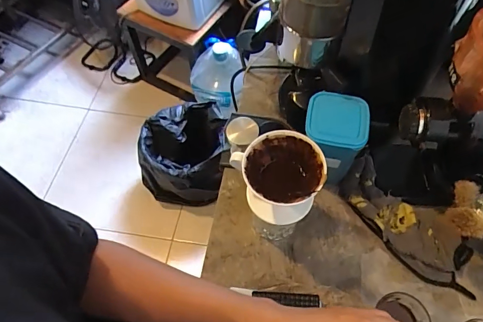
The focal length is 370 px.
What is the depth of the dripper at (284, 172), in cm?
54.5
